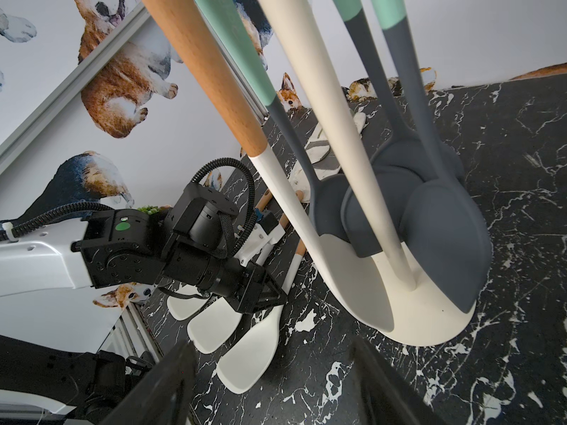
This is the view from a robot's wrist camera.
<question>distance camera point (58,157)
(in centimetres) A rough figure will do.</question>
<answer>It's roughly 54 centimetres from the lens.</answer>
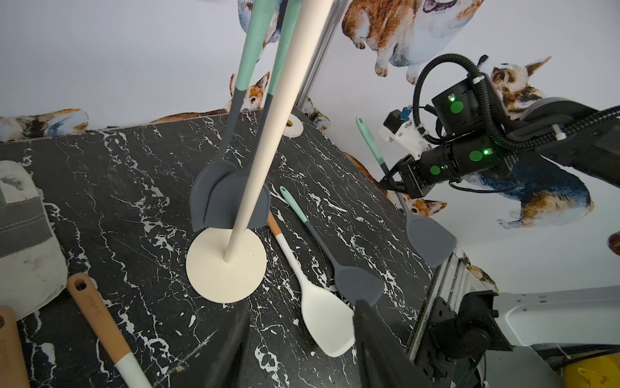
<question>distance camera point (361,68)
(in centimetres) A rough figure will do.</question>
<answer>It's roughly 70 centimetres from the lens.</answer>
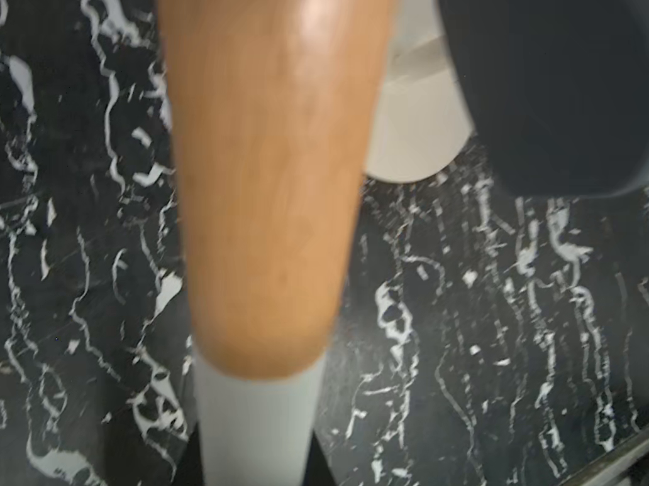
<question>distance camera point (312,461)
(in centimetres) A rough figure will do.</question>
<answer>It's roughly 9 centimetres from the lens.</answer>
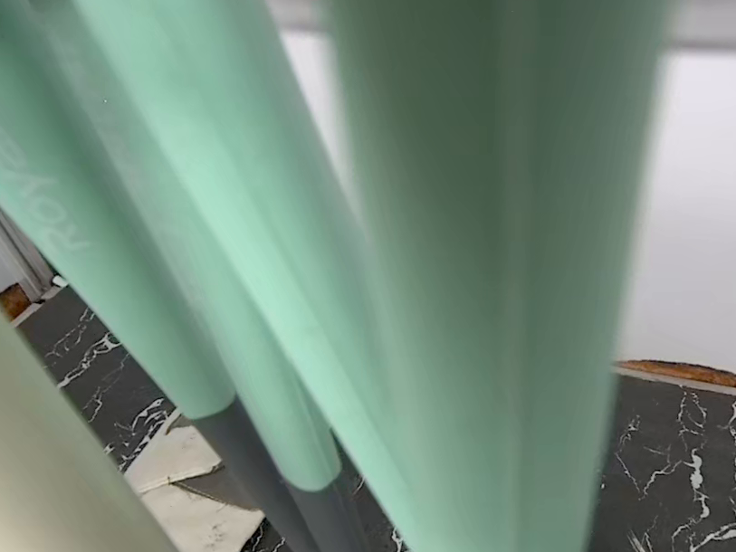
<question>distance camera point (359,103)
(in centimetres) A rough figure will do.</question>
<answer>It's roughly 5 centimetres from the lens.</answer>
